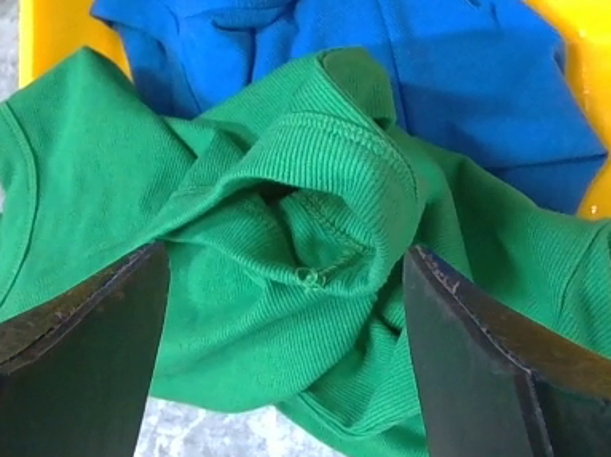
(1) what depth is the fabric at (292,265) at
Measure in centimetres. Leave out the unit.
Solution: 22.8
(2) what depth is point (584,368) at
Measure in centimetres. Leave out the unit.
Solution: 7.8
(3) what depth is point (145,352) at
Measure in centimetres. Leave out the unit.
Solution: 13.2
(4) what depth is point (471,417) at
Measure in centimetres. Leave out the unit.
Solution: 8.9
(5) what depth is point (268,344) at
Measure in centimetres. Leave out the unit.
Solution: 24.9
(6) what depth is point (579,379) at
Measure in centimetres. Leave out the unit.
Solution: 7.3
